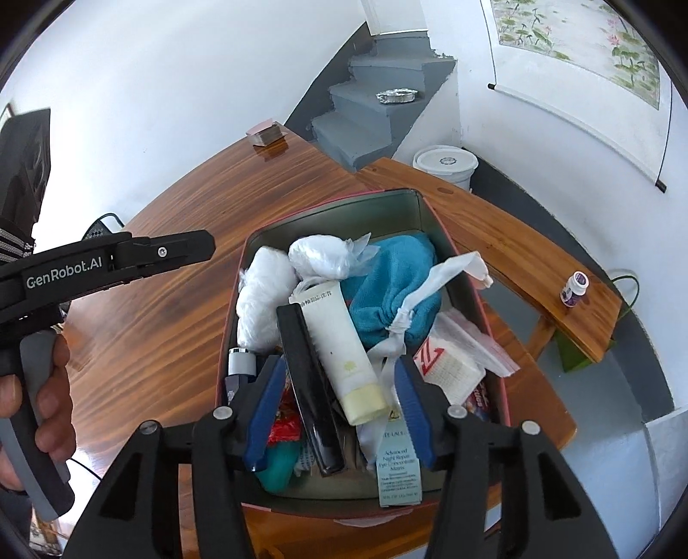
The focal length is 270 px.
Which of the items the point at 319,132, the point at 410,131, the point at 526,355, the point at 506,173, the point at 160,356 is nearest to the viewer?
the point at 526,355

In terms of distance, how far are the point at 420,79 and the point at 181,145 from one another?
164.6 cm

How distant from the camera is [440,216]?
2.274 ft

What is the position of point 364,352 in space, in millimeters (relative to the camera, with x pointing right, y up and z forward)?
(15, -34, 150)

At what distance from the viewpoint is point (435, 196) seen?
74.3 centimetres

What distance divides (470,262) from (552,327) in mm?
543

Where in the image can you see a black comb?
(310, 387)

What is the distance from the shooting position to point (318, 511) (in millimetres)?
115

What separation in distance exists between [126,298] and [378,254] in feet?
1.636

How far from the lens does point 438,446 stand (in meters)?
0.063

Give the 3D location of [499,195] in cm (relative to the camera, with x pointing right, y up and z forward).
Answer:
(74.8, 46.2, 101.4)

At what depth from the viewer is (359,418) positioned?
12.3 centimetres

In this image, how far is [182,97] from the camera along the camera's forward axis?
119.6 centimetres

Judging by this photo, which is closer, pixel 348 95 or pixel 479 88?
pixel 479 88

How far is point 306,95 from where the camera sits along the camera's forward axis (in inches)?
59.61

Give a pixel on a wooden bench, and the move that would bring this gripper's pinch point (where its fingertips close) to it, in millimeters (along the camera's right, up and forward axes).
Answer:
[516, 254], offset (445, 136, 425)

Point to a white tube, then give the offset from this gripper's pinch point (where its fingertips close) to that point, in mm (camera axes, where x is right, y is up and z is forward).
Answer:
(336,339), offset (-3, 10, 21)

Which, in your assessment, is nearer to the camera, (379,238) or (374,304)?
(374,304)

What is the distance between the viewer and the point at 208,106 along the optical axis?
1.335 m

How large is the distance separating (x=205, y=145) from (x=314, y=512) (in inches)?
83.28

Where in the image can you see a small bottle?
(574,289)
